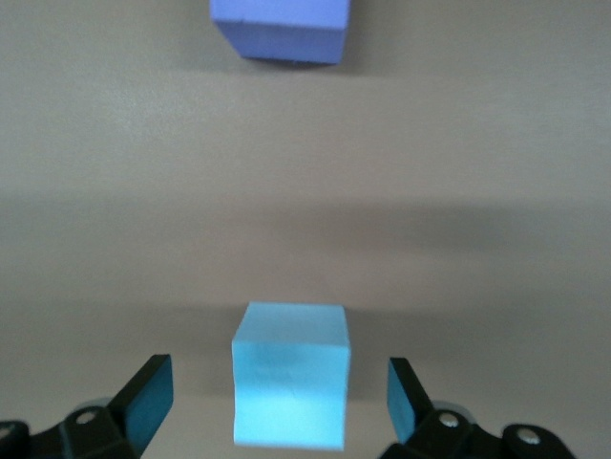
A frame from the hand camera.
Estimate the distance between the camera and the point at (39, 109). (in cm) approximately 23.0 cm
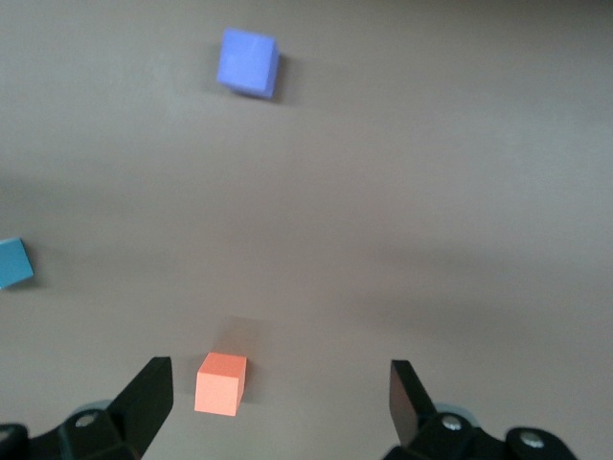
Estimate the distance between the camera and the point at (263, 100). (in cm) approximately 50.5 cm
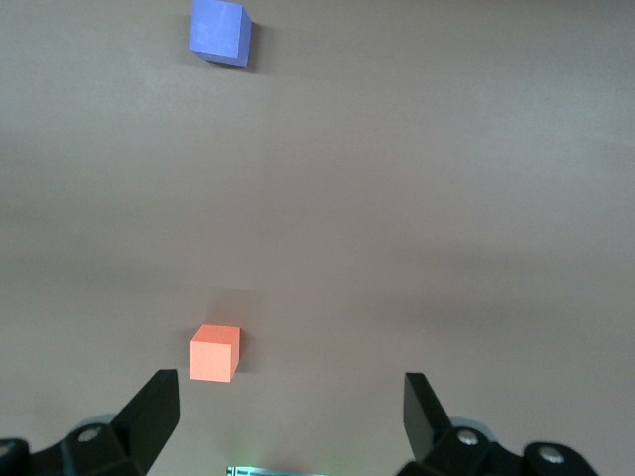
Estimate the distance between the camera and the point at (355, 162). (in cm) approximately 55.6 cm
